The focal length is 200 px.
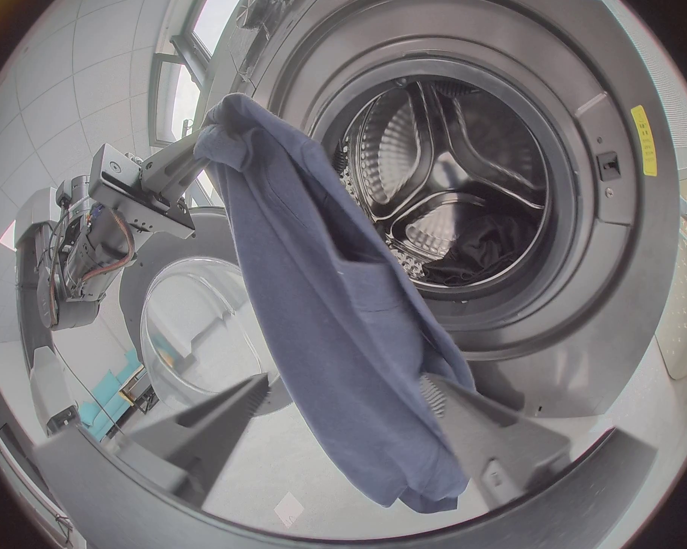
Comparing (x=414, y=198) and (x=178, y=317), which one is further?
(x=414, y=198)

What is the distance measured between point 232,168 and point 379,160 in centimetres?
45.4

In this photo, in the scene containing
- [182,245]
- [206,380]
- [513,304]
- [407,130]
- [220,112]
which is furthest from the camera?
[407,130]

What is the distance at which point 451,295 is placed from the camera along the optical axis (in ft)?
0.951

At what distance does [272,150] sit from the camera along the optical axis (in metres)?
0.112

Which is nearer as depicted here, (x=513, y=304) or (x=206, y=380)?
(x=513, y=304)

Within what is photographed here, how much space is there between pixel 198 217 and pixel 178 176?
18.6 centimetres

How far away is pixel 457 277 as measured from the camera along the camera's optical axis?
0.991ft

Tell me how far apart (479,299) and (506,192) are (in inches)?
10.47

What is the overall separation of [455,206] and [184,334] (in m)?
0.636

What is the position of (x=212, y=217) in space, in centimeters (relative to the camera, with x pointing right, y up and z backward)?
(-20.9, 9.1, -26.9)

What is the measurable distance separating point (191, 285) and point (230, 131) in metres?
0.270

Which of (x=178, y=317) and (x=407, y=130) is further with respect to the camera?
(x=407, y=130)

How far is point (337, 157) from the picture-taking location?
0.250 metres

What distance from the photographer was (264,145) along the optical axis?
111 mm

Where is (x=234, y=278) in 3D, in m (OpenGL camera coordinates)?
(-0.176, -0.006, -0.291)

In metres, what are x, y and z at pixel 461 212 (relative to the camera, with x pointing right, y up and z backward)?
(0.277, 0.145, -0.406)

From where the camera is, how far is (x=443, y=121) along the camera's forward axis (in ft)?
1.018

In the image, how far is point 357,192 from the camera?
53.9 cm

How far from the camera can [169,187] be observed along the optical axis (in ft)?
0.360

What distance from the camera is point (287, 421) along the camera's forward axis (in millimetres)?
605

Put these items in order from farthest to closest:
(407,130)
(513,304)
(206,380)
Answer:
(407,130) → (206,380) → (513,304)

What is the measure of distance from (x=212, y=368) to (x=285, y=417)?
0.470 m
